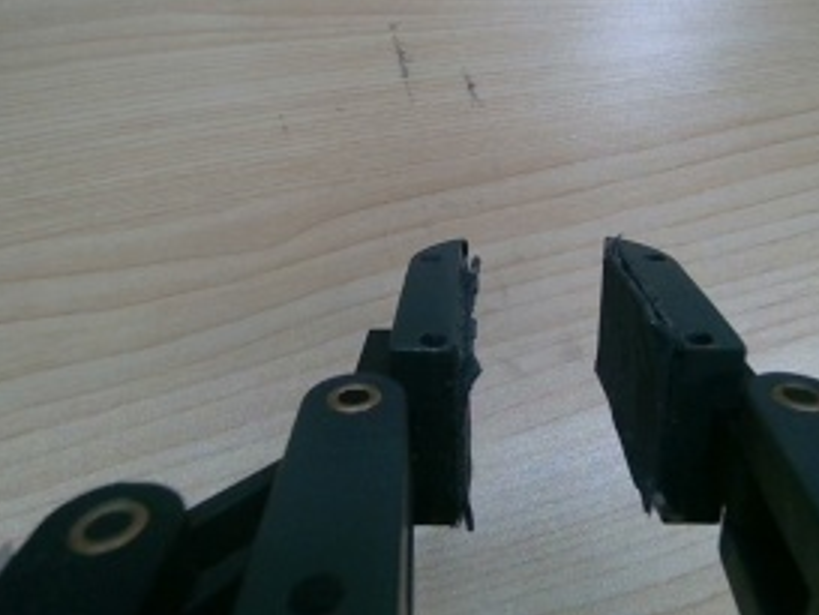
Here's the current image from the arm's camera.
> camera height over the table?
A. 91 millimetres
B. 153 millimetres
B
